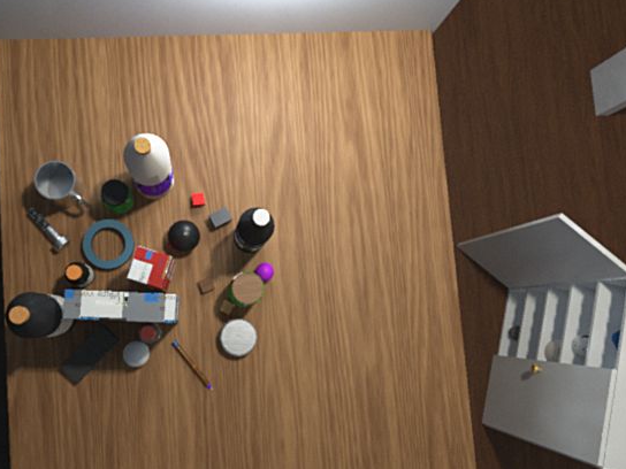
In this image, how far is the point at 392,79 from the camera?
5.328ft

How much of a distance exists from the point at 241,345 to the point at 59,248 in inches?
17.89

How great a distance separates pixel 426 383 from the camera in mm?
1540

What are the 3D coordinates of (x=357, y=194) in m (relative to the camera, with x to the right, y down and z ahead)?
(0.105, -0.094, 1.571)

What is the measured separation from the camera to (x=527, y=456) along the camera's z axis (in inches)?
93.22

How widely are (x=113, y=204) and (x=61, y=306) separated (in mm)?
242

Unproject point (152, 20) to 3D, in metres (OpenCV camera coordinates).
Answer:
(-0.360, -0.480, 1.453)

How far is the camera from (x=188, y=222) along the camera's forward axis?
143.5 cm

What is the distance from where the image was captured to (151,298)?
1.186 meters

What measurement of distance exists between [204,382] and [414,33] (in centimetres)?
99.1

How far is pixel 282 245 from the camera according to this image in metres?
1.524

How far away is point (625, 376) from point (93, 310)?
1.351 m

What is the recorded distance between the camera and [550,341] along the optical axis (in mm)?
2125

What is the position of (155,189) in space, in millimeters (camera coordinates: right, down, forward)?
(-336, -97, 1377)

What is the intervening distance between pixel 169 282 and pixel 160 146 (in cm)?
35.0

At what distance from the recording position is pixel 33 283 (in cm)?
141.6

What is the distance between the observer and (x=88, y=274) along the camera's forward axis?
1361 mm
